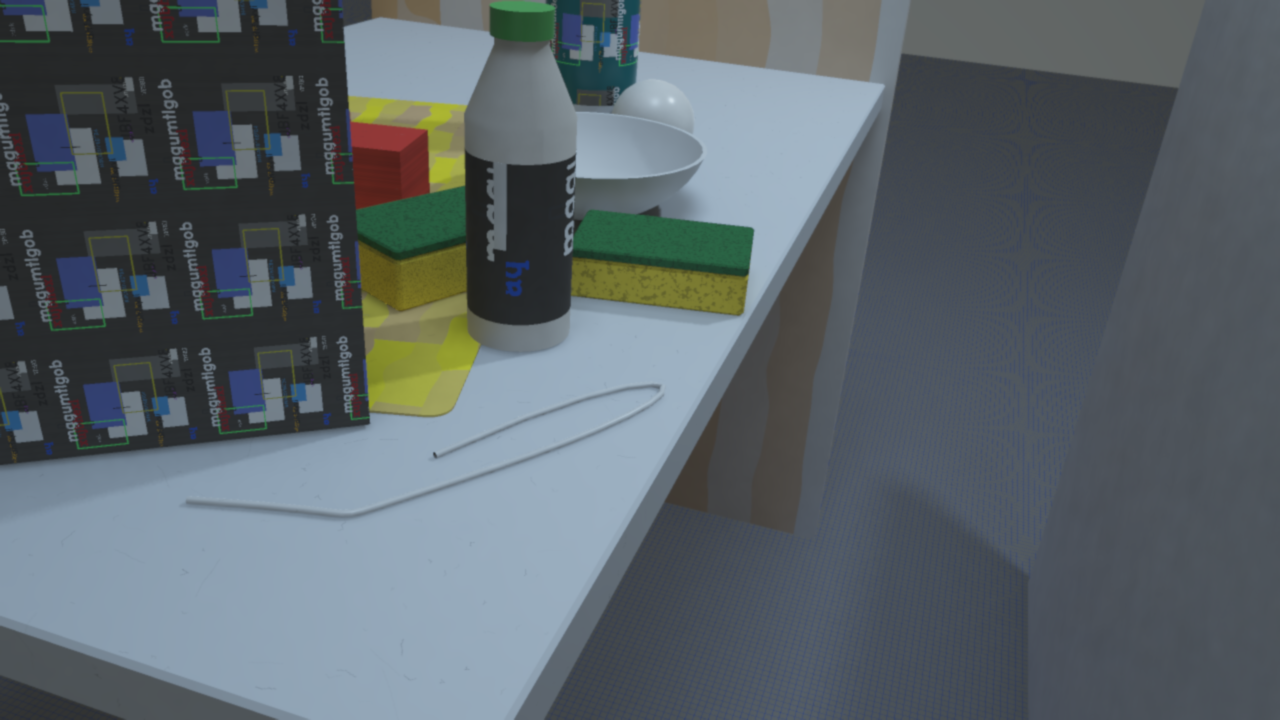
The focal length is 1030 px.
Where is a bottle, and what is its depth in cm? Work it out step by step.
Position in the image: (519, 186)
Edges: (465, 176), (574, 176)
Apparent size = 574 − 465 = 109 px
Actual size ≈ 5.2 cm
Depth = focal length × actual size ÷ apparent size = 1030 × 5.2 ÷ 109 = 49.1 cm
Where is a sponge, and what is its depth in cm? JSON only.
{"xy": [662, 262], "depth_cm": 57.7}
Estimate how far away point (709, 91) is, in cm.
107.5
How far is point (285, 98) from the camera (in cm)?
38.3
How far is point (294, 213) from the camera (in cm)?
40.3
